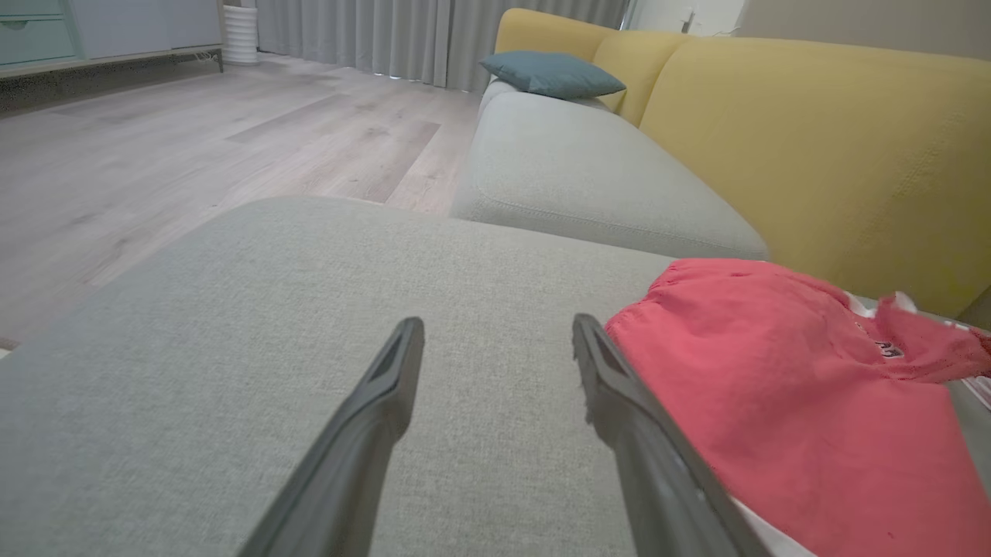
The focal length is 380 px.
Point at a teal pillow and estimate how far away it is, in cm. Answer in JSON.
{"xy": [552, 74], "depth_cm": 148.3}
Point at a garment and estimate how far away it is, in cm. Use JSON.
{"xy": [793, 381], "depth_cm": 21.0}
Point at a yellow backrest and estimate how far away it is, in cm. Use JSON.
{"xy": [831, 132], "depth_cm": 61.5}
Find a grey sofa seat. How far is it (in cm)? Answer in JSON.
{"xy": [569, 176], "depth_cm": 65.4}
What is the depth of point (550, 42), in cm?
239.7
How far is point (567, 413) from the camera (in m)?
0.220
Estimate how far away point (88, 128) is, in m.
1.302
